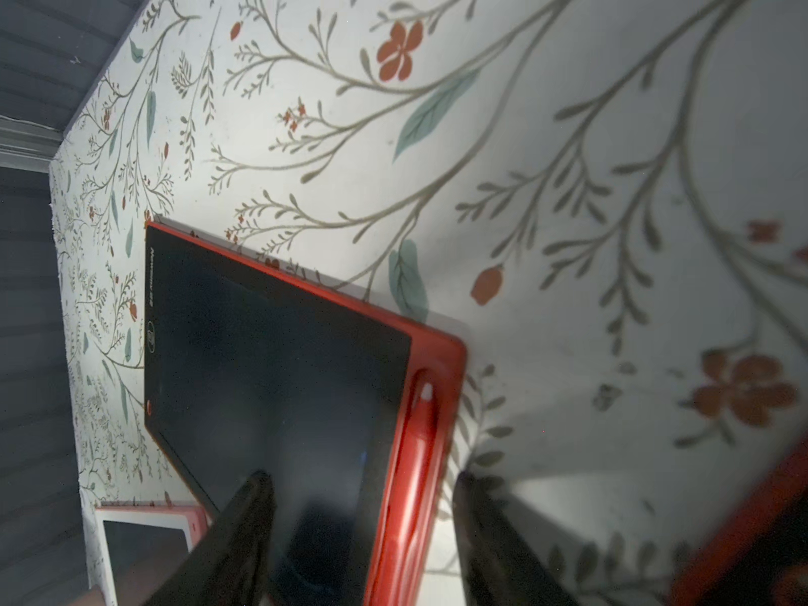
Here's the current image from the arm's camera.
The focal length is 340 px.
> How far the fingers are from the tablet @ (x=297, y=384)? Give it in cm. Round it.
5 cm
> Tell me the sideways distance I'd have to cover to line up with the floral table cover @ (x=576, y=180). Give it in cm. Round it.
4 cm right
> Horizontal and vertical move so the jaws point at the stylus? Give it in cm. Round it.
1 cm right, 2 cm up
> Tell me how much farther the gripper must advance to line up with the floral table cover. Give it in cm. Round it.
1 cm
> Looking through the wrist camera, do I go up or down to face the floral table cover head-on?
up
